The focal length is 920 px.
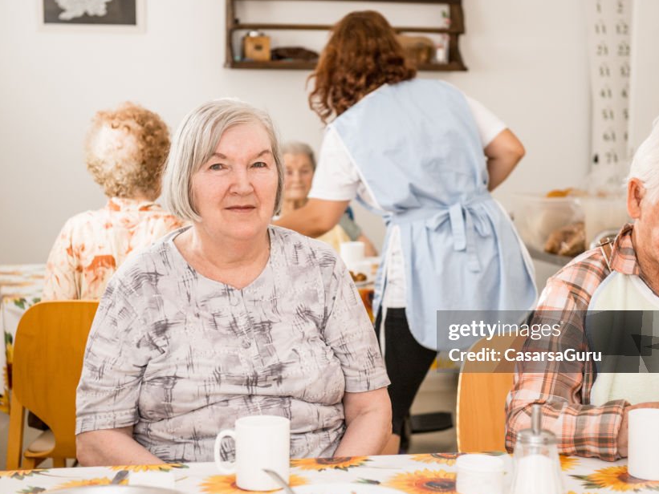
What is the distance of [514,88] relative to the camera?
14.6 ft

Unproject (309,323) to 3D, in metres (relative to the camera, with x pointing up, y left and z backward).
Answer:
(-0.13, 0.03, -1.58)

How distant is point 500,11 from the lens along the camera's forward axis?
439 centimetres

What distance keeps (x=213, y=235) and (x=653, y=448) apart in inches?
31.2

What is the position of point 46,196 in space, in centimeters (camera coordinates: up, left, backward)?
(22, 126, -414)

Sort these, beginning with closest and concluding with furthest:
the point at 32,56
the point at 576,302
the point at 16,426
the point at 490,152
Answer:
the point at 576,302 < the point at 16,426 < the point at 490,152 < the point at 32,56

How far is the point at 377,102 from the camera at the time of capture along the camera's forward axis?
2.50 metres

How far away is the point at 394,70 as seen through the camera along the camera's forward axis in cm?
255

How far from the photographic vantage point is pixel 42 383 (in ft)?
6.78

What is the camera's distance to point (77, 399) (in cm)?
149

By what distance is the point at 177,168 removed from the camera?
62.5 inches

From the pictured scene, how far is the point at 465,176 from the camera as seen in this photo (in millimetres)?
2525

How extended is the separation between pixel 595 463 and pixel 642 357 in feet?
1.00

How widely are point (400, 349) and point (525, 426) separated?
116 cm

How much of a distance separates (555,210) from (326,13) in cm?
155

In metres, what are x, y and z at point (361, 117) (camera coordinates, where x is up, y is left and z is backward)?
(0.35, -0.09, -2.50)

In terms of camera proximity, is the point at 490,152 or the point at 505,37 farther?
the point at 505,37

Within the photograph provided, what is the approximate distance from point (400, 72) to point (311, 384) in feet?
4.14

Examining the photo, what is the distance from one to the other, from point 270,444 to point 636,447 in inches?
19.0

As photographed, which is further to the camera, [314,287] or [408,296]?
[408,296]

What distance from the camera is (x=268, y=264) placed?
5.30 feet

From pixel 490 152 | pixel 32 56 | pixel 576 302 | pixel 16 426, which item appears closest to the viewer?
pixel 576 302

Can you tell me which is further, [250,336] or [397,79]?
[397,79]
